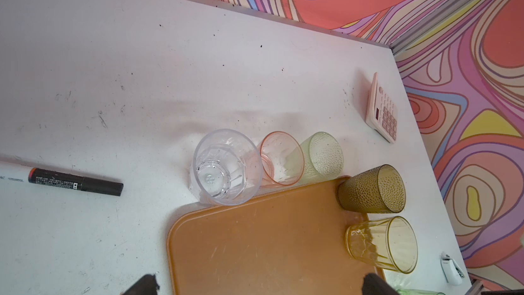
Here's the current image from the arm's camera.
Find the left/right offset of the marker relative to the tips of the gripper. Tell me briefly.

For the marker: 20.5 centimetres to the left.

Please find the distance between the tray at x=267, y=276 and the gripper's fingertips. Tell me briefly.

Around 24.9 centimetres, I'd say.

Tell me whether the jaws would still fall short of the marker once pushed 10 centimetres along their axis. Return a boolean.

True

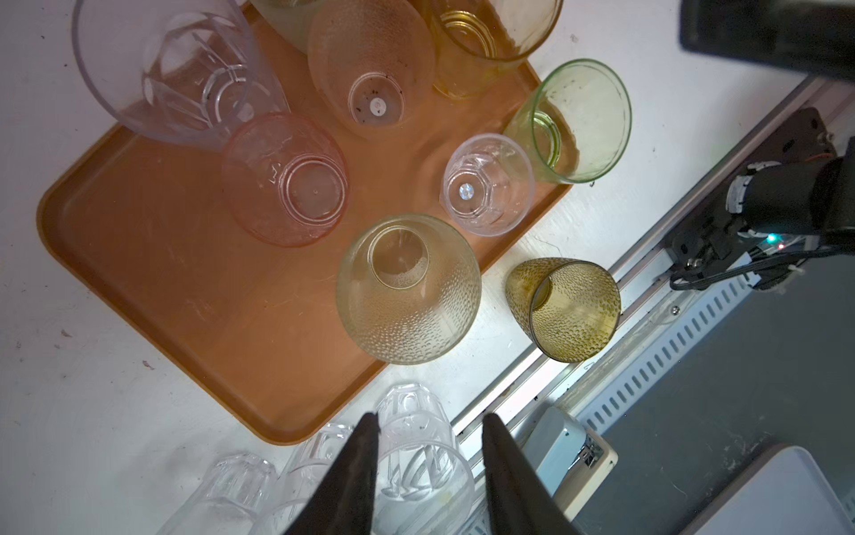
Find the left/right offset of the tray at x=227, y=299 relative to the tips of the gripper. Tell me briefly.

For the tray: 17.0 centimetres to the left.

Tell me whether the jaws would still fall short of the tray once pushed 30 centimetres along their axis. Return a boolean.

False

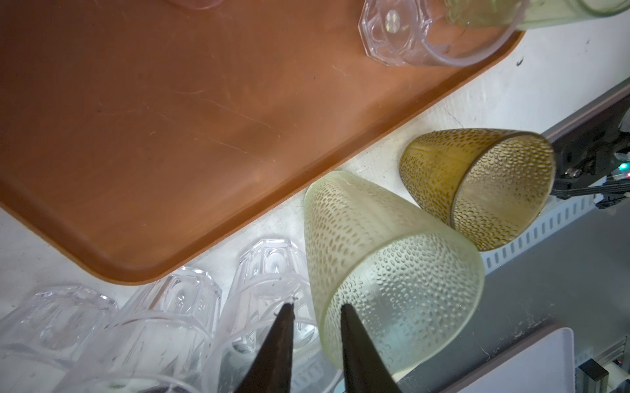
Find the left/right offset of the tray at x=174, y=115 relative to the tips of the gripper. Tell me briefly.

For the tray at x=174, y=115: 9.3 centimetres to the left.

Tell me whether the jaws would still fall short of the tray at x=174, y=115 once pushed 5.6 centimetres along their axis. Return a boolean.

True

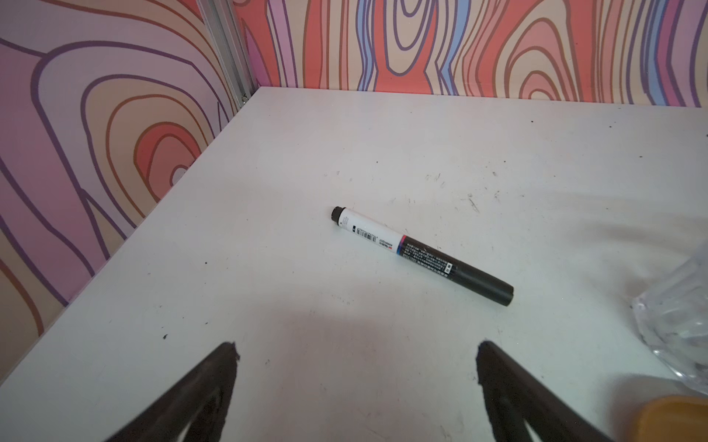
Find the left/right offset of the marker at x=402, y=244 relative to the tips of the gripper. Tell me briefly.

For the marker: 3.7 centimetres to the right.

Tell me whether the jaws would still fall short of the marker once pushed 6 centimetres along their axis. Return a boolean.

True

